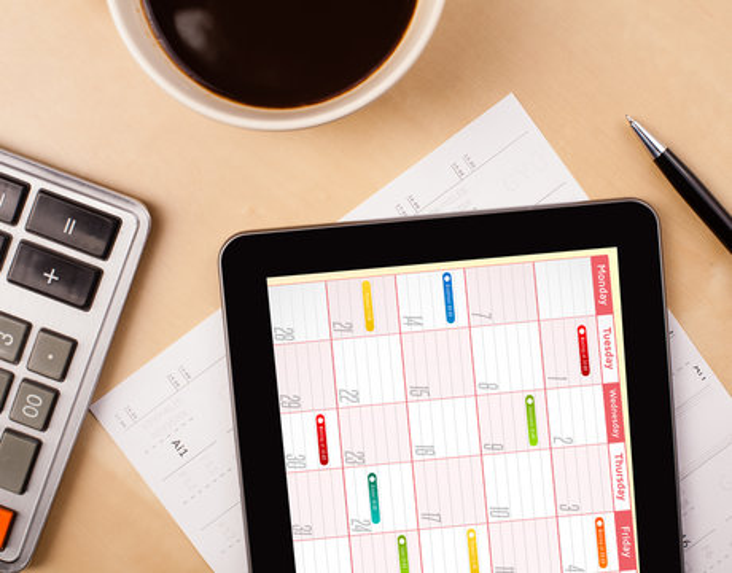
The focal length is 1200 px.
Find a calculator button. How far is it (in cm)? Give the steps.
Position in the image: (54, 276)
Opposite edges: (13, 260), (96, 290)
Size in the image = √((96 − 13)² + (290 − 260)²) = 88 px
Actual size ≈ 2.1 cm
Distance from the camera = focal length × actual size / size in the image = 1200 × 2.1 / 88 = 28.6 cm
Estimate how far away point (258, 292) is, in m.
0.289
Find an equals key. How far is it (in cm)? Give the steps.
Position in the image: (73, 225)
Opposite edges: (32, 210), (113, 239)
Size in the image = √((113 − 32)² + (239 − 210)²) = 86 px
Actual size ≈ 2.1 cm
Distance from the camera = focal length × actual size / size in the image = 1200 × 2.1 / 86 = 29.3 cm
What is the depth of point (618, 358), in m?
0.292
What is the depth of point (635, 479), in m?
0.294
